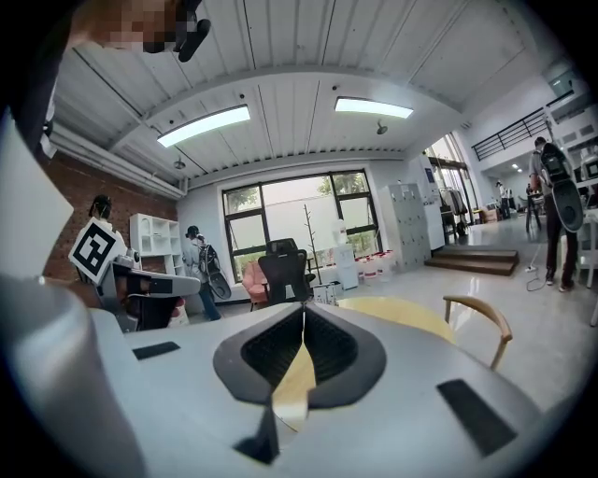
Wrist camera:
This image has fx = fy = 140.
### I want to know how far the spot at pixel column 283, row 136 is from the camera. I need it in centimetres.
222.2

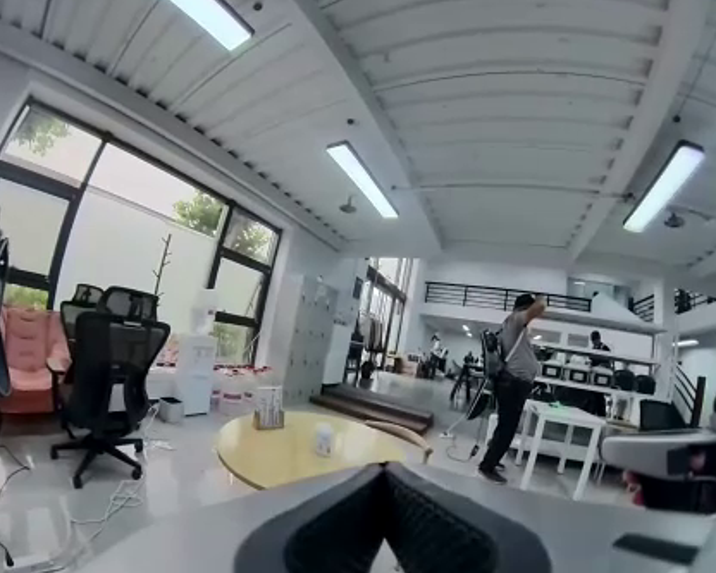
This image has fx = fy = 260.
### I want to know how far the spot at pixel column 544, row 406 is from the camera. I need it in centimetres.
201.2

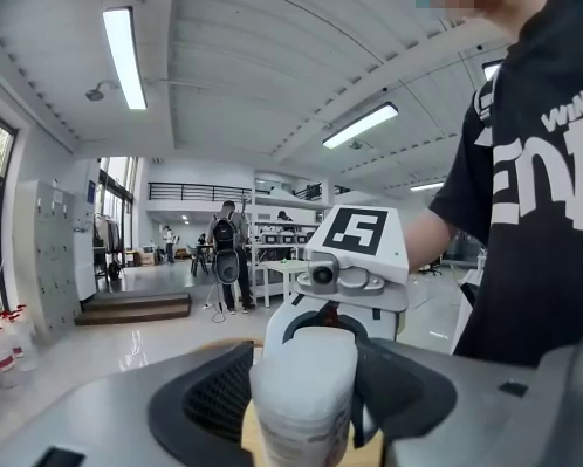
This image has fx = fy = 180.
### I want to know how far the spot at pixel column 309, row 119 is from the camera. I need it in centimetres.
248.4

